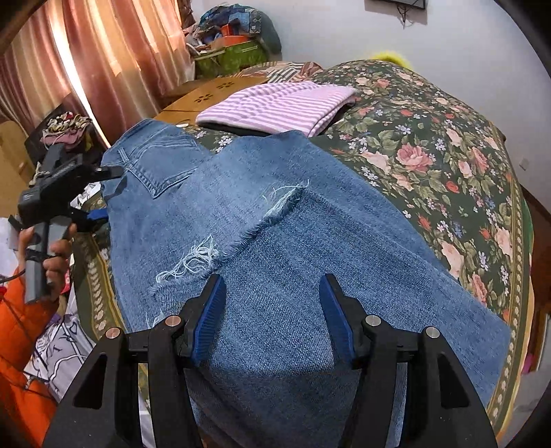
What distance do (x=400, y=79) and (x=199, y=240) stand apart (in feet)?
2.434

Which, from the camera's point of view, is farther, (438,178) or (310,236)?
(438,178)

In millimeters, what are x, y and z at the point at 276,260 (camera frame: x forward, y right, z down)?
(130, 4, 19)

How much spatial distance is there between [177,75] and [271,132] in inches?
64.83

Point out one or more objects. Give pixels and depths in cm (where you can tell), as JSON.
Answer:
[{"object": "floral bedspread", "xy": [448, 155]}, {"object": "wooden headboard", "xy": [214, 93], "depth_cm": 72.7}, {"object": "folded pink striped garment", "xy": [279, 105], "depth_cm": 36.7}]

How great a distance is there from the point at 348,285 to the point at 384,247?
0.036 metres

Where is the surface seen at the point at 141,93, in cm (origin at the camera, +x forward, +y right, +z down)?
(115.5, -97.8, -103.2)

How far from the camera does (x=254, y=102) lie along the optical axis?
382 mm

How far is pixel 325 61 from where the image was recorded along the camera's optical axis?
4.034 feet

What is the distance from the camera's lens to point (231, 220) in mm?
152

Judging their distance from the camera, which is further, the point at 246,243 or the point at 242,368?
the point at 246,243

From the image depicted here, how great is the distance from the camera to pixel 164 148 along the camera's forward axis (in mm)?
254

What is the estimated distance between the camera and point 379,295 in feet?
0.351

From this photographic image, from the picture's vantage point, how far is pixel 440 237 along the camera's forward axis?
0.175 metres

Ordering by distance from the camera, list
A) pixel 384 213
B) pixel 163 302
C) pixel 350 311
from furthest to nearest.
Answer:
pixel 384 213 → pixel 163 302 → pixel 350 311

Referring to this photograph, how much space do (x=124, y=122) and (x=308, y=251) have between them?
1.722 m

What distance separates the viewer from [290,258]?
12.9 cm

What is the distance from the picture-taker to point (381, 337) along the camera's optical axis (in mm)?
62
